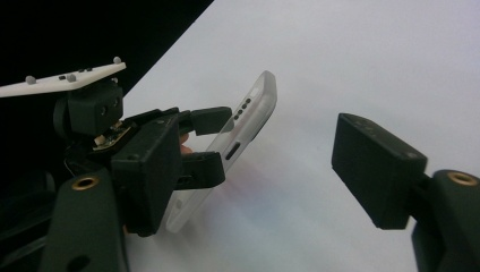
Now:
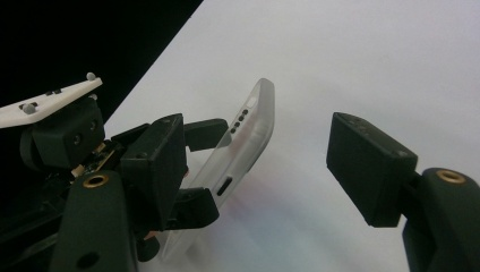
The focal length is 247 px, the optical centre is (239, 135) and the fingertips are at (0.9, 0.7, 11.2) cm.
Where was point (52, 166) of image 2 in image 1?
[79, 132]
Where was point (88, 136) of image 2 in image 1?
[112, 110]
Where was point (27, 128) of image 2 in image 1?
[64, 96]
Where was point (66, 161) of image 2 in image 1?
[93, 128]
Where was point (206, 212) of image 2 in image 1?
[216, 173]
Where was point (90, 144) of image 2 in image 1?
[113, 116]
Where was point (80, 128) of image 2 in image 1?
[107, 102]
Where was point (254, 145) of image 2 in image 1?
[256, 121]
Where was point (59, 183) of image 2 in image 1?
[81, 149]
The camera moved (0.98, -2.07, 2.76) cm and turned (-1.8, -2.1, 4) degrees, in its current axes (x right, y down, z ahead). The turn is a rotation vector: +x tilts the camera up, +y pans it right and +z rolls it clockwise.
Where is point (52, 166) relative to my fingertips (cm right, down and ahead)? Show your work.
In image 1: (79, 132)
Lens distortion: small
With the camera's turn undone = (79, 132) rotated by (1.8, 2.1, -4) degrees = (91, 135)
Parallax in x = 91 - 52 = 39 px
Pixels from centre = 91 - 239 = -148 px
Depth = (focal length * move right - pixels from centre * move ahead) / parallax = (247 * 0.98 - (-148) * 2.76) / 39 = (242.06 - (-408.48)) / 39 = 650.54 / 39 = 16.7 cm
Right of the camera ~ -12.8 cm
Down from the camera ~ 2.1 cm
From the fingertips = (right, down, depth) - fingertips = (-12.8, 2.1, 16.7) - (0.9, 0.7, 11.2) = (-13.7, 1.4, 5.5) cm
Would closing now pinch that exact spot? no
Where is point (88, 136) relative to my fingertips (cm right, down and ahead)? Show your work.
In image 1: (112, 110)
Lens distortion: small
With the camera's turn undone = (112, 110) rotated by (1.8, 2.1, -4) degrees = (121, 111)
Parallax in x = 121 - 88 = 33 px
Pixels from centre = 121 - 239 = -118 px
Depth = (focal length * move right - pixels from centre * move ahead) / parallax = (247 * 0.98 - (-118) * 2.76) / 33 = (242.06 - (-325.68)) / 33 = 567.74 / 33 = 17.2 cm
Right of the camera = (x - centre x) * depth / focal length = (88 - 239) * 17.2 / 247 = -10.5 cm
Down from the camera = (y - centre y) * depth / focal length = (136 - 135) * 17.2 / 247 = 0.1 cm
From the fingertips = (right, down, depth) - fingertips = (-10.5, 0.1, 17.2) - (0.9, 0.7, 11.2) = (-11.4, -0.6, 6.0) cm
Would closing now pinch that exact spot? no
